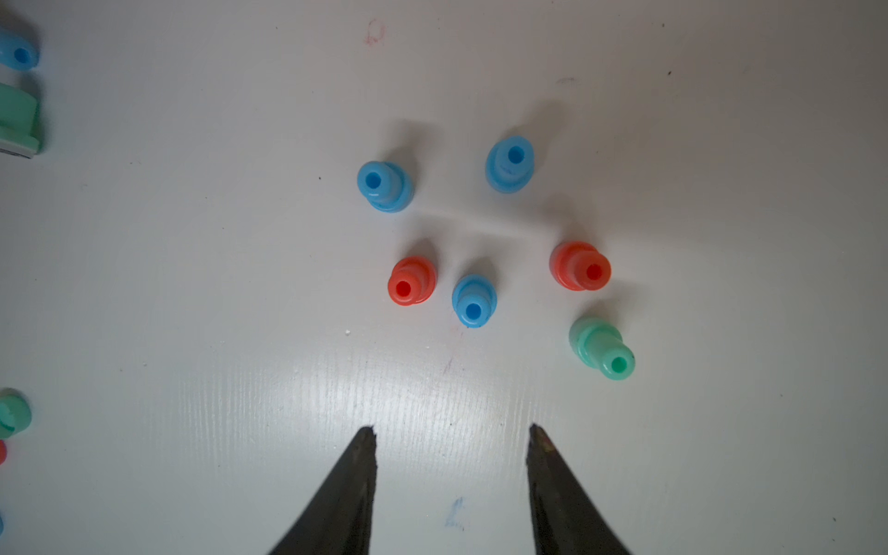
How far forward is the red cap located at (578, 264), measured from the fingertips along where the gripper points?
I'd say 7.9 centimetres.

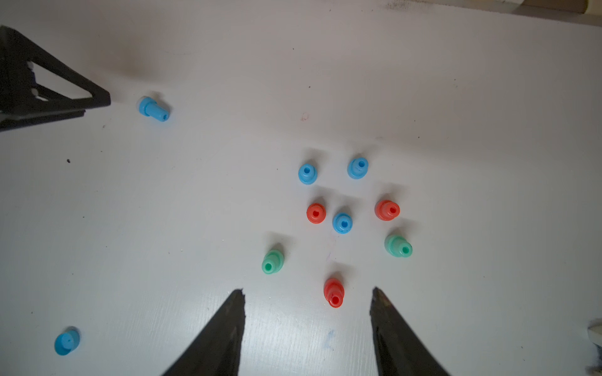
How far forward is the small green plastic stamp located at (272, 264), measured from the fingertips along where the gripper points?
I'd say 12.4 centimetres.

